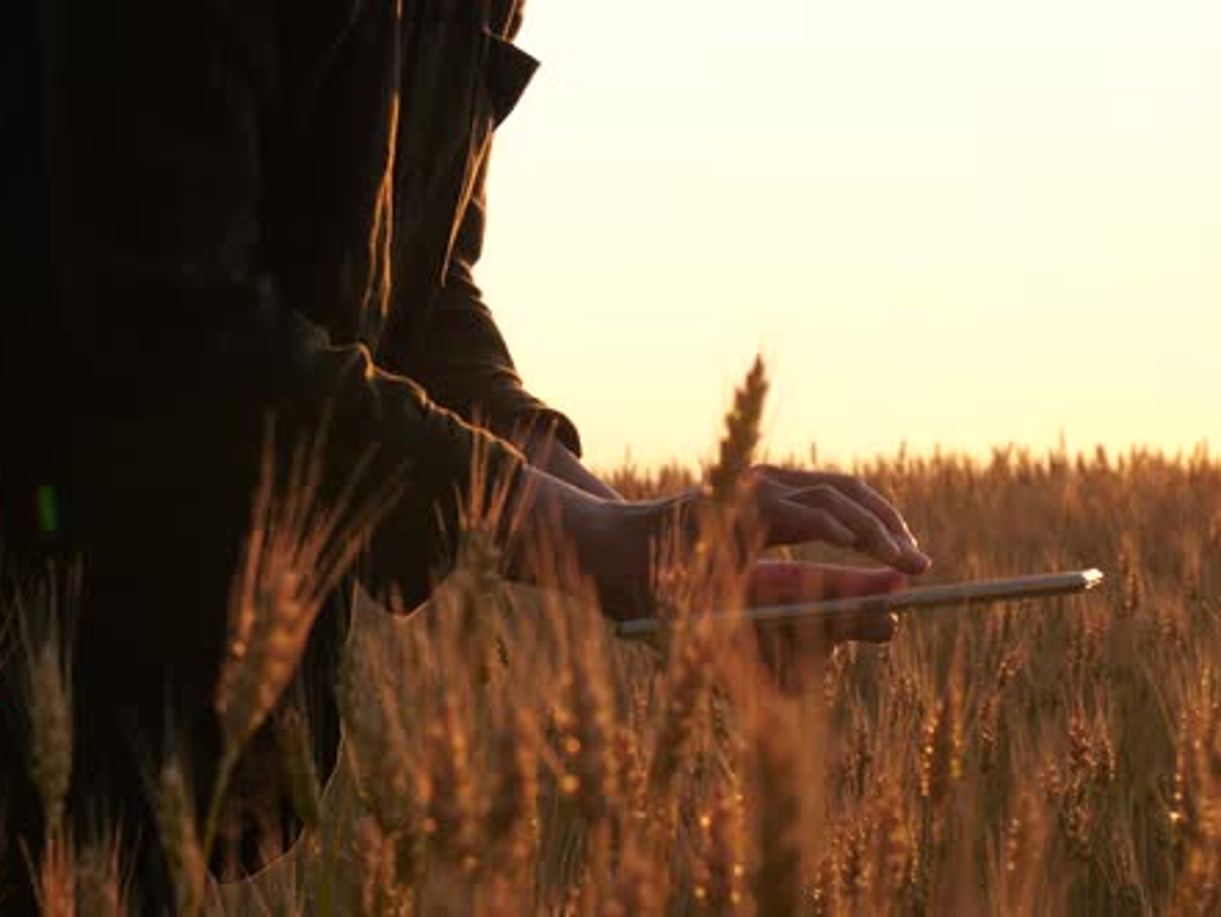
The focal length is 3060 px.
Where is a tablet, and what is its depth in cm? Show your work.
Position in the image: (893, 603)
Opposite edges: (617, 631), (1103, 575)
Apparent span = √((1103 - 617)² + (631 - 575)²) = 489 px
Real span ≈ 23.0 cm
Depth = focal length · real span / apparent span = 3060 · 23.0 / 489 = 143.9 cm
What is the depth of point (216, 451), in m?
1.479
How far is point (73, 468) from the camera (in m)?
1.546
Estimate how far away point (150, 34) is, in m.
1.378
